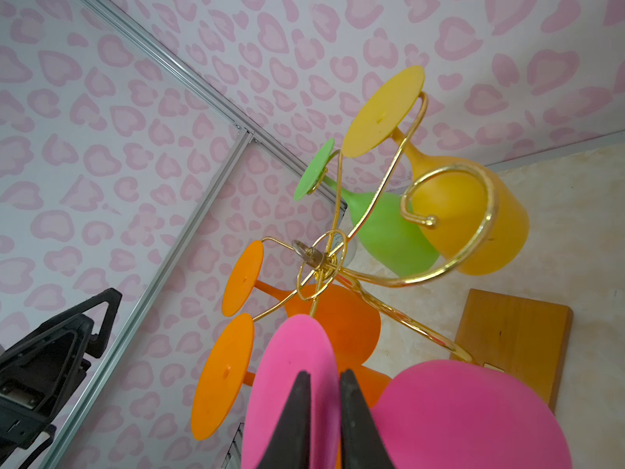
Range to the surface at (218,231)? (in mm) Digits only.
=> 778
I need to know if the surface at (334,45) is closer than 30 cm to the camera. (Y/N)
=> N
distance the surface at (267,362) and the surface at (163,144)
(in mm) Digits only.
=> 753
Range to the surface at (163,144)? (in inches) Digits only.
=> 28.2
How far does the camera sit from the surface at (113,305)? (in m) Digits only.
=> 0.315
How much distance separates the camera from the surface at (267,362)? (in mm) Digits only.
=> 126
